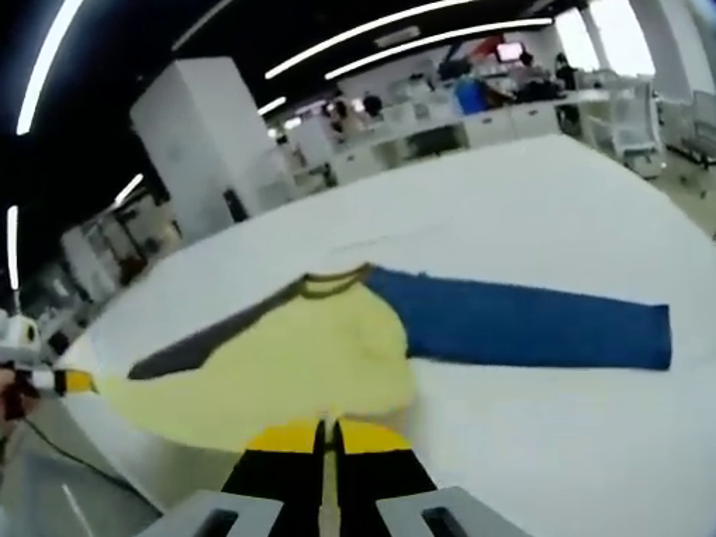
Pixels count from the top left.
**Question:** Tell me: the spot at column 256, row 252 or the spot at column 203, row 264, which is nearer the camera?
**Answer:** The spot at column 256, row 252 is closer to the camera.

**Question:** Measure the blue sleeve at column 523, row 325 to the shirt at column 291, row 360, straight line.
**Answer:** They're about 28.2 cm apart.

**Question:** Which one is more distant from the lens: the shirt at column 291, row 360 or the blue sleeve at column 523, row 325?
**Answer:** The farther one is the shirt.

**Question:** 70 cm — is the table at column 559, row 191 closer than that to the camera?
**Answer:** yes

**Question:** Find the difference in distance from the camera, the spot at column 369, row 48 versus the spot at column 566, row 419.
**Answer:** The spot at column 369, row 48 sits 497.6 cm further back.

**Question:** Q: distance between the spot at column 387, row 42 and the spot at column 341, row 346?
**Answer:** Estimated: 670.8 cm.

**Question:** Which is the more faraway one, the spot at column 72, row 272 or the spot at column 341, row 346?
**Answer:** The spot at column 72, row 272.

